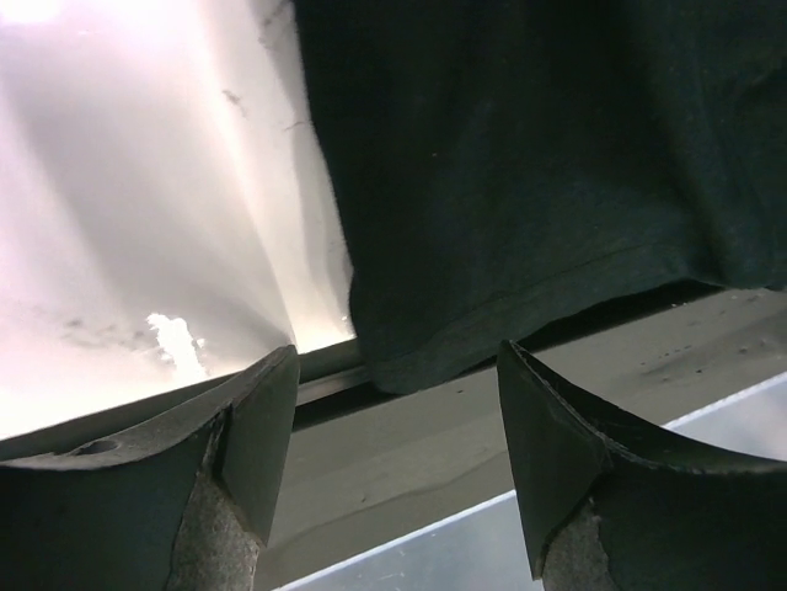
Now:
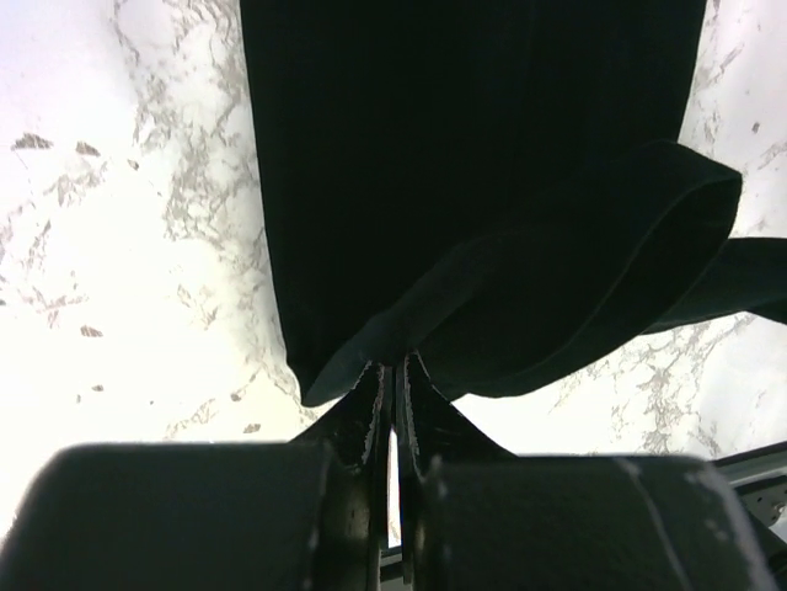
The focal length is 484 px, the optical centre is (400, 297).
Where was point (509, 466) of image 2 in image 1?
on the gripper
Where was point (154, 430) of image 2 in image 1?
out of view
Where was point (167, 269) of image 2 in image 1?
out of view
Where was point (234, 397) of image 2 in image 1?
out of view
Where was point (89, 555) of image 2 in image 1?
on the gripper
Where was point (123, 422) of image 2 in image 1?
out of view
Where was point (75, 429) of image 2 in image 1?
out of view
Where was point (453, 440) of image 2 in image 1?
on the gripper
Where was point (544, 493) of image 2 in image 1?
on the gripper
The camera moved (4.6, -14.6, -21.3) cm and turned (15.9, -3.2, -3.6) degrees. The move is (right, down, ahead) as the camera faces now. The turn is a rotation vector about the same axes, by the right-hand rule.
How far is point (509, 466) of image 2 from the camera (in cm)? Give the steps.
In image 1: it moves with the camera, so can't triangulate
Depth by eye ≈ 3.3 cm
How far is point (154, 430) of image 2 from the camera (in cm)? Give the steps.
In image 1: out of view, so can't triangulate
Depth by eye ≈ 27.4 cm
